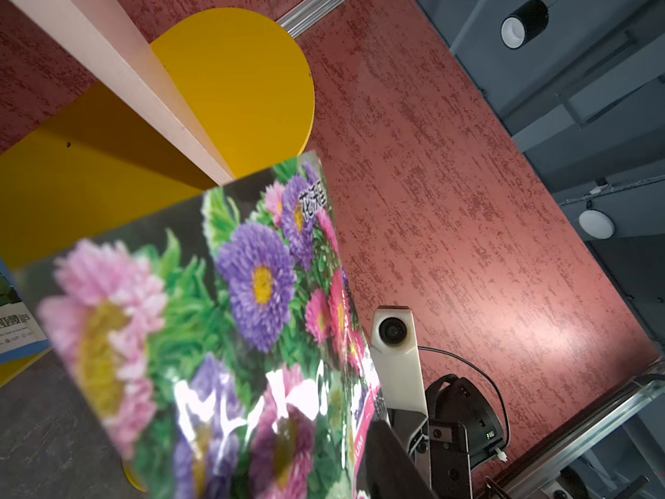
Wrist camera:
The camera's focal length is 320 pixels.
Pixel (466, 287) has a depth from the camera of 28 inches.
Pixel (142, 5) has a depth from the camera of 18 inches.
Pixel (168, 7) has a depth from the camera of 19 inches.
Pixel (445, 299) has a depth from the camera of 28 inches.
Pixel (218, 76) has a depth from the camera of 14 inches.
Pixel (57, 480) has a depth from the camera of 15 inches.
